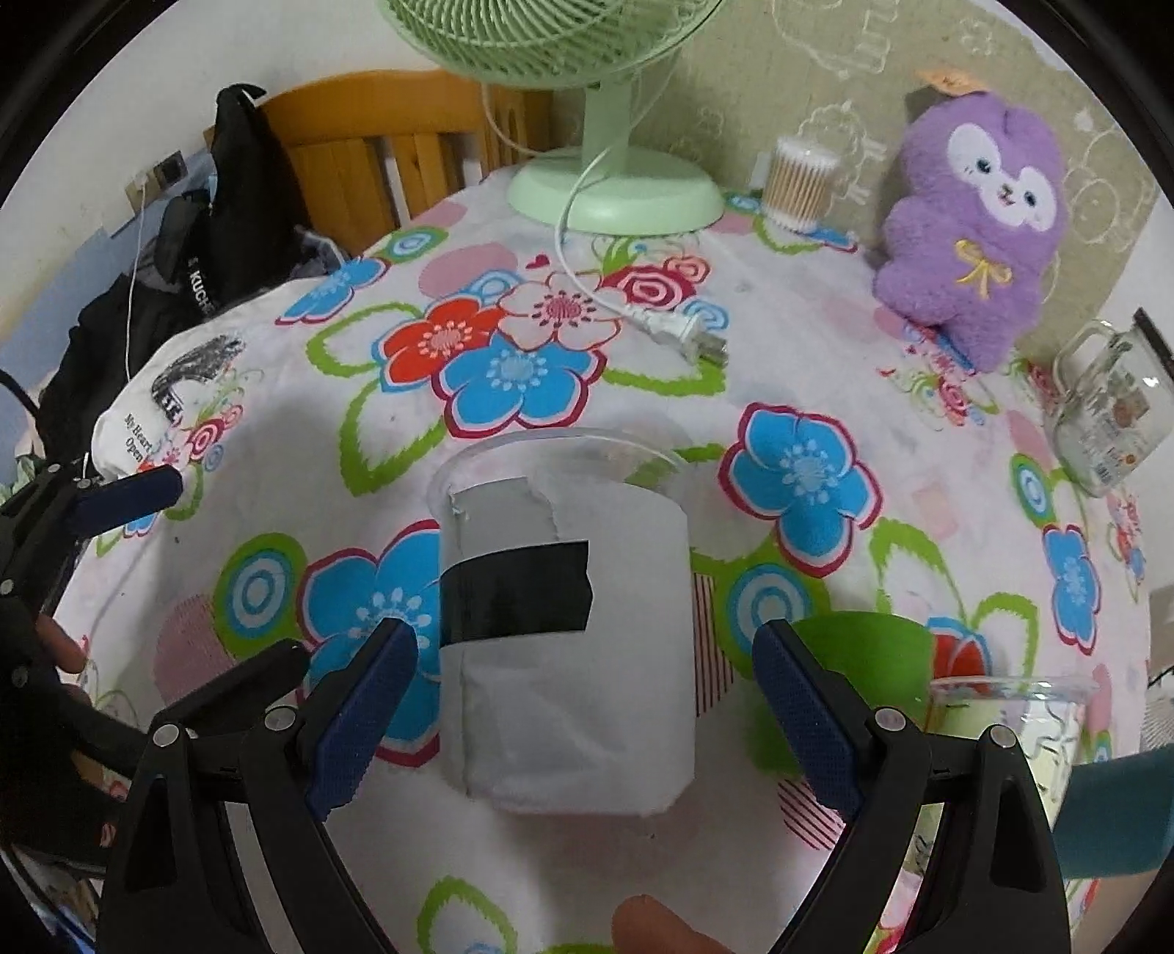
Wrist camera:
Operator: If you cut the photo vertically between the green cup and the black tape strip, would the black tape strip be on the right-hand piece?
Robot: No.
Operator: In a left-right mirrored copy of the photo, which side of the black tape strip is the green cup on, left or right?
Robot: Left.
